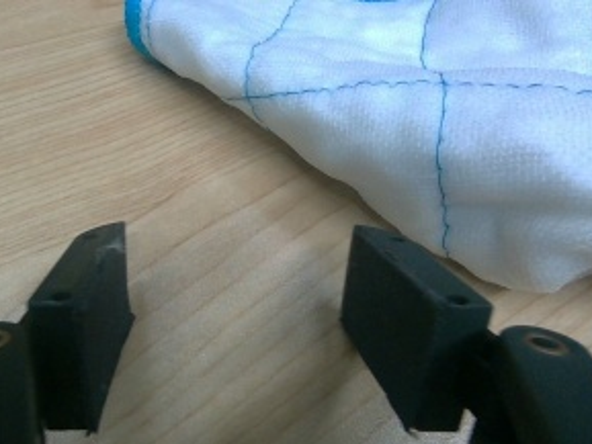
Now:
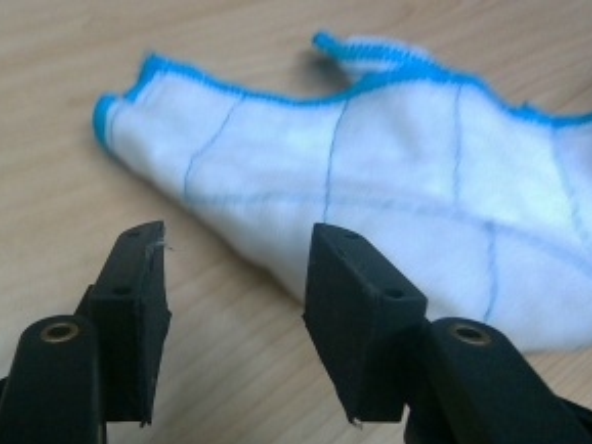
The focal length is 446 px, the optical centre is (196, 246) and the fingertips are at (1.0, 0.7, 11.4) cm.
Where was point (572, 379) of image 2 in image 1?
out of view
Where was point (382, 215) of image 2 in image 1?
[528, 97]
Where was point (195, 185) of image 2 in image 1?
[259, 77]
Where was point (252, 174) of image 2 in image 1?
[335, 62]
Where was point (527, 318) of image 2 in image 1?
out of view
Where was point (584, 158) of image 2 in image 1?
out of view
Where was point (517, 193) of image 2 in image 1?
out of view
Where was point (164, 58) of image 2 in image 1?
out of view
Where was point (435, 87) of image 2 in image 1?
out of view
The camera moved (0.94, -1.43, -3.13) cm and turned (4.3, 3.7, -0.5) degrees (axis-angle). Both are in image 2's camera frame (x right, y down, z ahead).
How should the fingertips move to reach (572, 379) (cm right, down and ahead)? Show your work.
Same point in image 1: out of view, so can't triangulate
Estimated depth ≈ 14.2 cm
Right of the camera = (x - centre x) · depth / focal length = (572 - 196) · 14.2 / 446 = 12.0 cm
Down from the camera = (y - centre y) · depth / focal length = (379 - 246) · 14.2 / 446 = 4.2 cm
From the fingertips = (right, down, depth) - fingertips = (12.0, 4.2, 14.2) - (1.0, 0.7, 11.4) = (11.0, 3.5, 2.8) cm
Would the fingertips close on that exact spot? no
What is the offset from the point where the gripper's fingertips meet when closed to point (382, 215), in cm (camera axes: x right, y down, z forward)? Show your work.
Same point in image 1: (528, 97)
Lens distortion: small
Without the rotation = (528, 97) rotated by (-4.3, -3.7, 0.5) degrees = (480, 142)
Parallax in x = 480 - 382 = 98 px
Pixels from centre = 480 - 196 = 284 px
Depth = (focal length · move right - pixels from centre · move ahead) / parallax = (446 · 0.94 - 284 · (-3.13)) / 98 = (419.24 - (-888.92)) / 98 = 1308.16 / 98 = 13.3 cm
Right of the camera = (x - centre x) · depth / focal length = (382 - 196) · 13.3 / 446 = 5.5 cm
Down from the camera = (y - centre y) · depth / focal length = (215 - 246) · 13.3 / 446 = -0.9 cm
From the fingertips = (right, down, depth) - fingertips = (5.5, -0.9, 13.3) - (1.0, 0.7, 11.4) = (4.5, -1.6, 1.9) cm
Would the fingertips close on that exact spot? no
